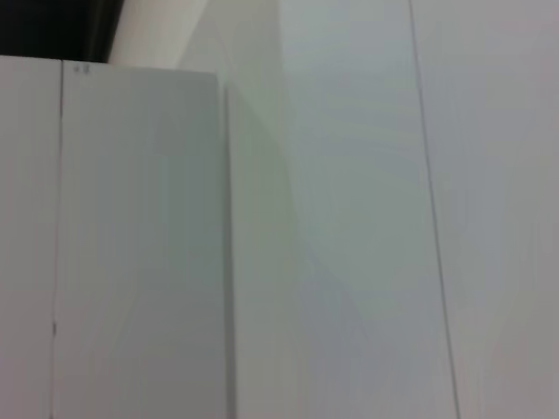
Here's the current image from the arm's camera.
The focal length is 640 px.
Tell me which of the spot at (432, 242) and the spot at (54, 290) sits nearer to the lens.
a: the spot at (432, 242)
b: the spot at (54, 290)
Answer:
a: the spot at (432, 242)
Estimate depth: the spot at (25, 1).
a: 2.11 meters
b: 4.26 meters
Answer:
b: 4.26 meters
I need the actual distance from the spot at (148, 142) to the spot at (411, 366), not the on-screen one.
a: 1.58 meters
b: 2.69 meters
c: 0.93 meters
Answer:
c: 0.93 meters
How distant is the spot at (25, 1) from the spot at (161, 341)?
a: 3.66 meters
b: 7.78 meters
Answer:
a: 3.66 meters
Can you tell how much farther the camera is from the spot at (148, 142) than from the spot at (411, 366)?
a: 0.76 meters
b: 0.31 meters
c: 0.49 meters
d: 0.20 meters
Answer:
a: 0.76 meters
